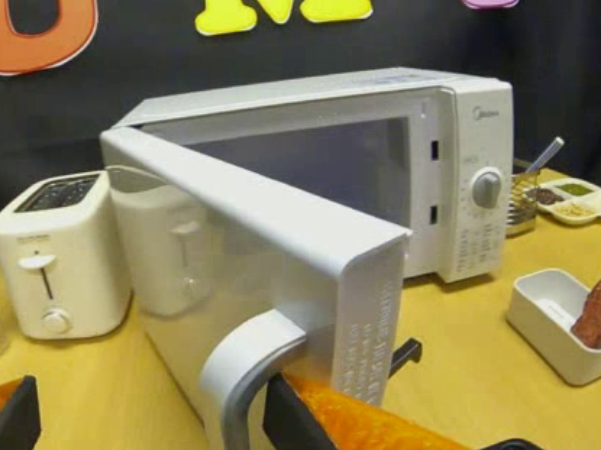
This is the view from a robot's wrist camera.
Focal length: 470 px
In this picture, how far from the camera is the white microwave seen at (398, 159)?
a) 1490 mm
b) 473 mm
c) 267 mm
d) 840 mm
Answer: b)
Check whether the door handle seen at (239, 420) lies at a greater depth than the white toaster seen at (58, 255).
a) Yes
b) No
Answer: b)
Which has the lower depth value, the spot at pixel (249, 233) or the spot at pixel (81, 213)?
a) the spot at pixel (249, 233)
b) the spot at pixel (81, 213)
Answer: a)
Estimate depth: the spot at pixel (86, 217).
a) 1703 mm
b) 3520 mm
c) 398 mm
d) 824 mm
Answer: c)
i need the depth for the spot at pixel (62, 417)
a) 955 mm
b) 323 mm
c) 187 mm
d) 555 mm
Answer: b)
whether the spot at pixel (398, 44) is farther from the viewer than the spot at pixel (222, 401)
a) No
b) Yes
Answer: b)
What's the as-the-crow-flies distance from the white toaster seen at (58, 255) to the spot at pixel (249, 233)?
a) 647 mm
b) 309 mm
c) 1354 mm
d) 2835 mm
Answer: b)
